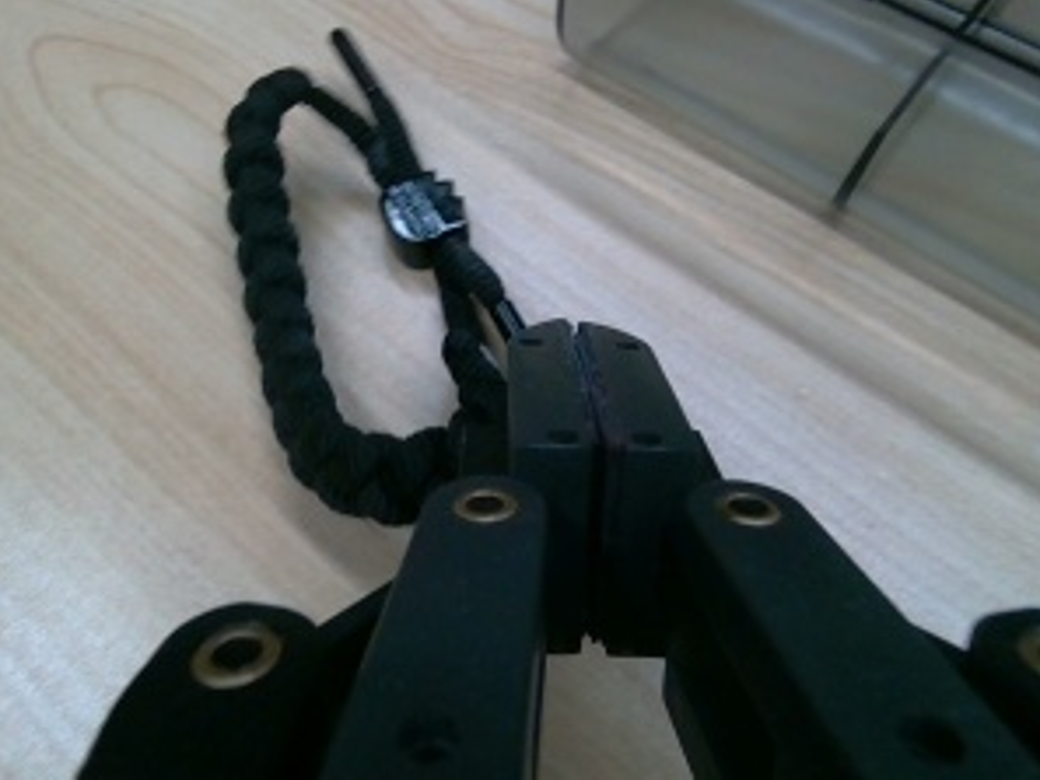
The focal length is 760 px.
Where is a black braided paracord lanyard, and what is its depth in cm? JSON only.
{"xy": [372, 473], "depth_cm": 9.1}
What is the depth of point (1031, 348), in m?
0.128
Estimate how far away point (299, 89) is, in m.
0.140
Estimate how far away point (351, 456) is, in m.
0.092
